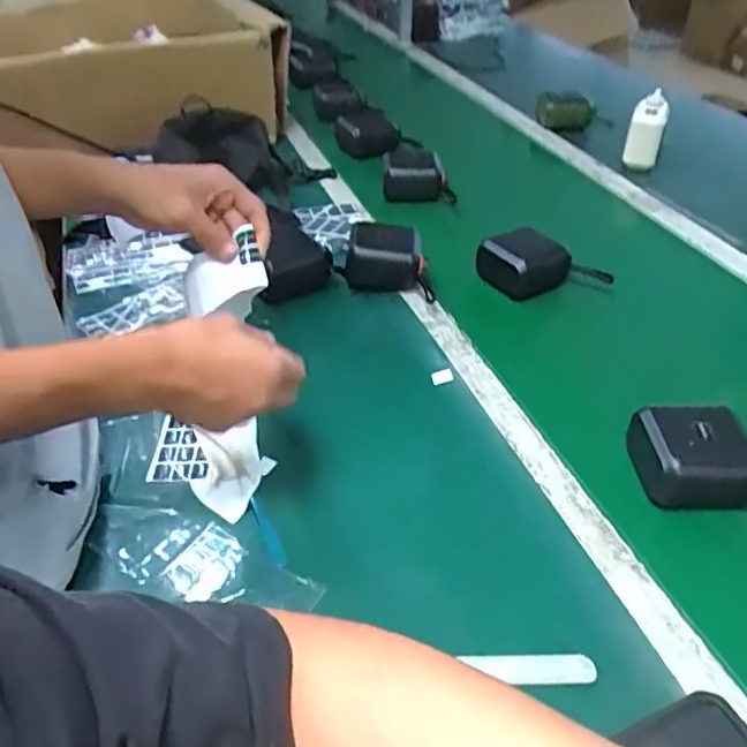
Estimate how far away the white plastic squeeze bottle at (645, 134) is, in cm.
108.3
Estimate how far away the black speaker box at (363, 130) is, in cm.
118.6
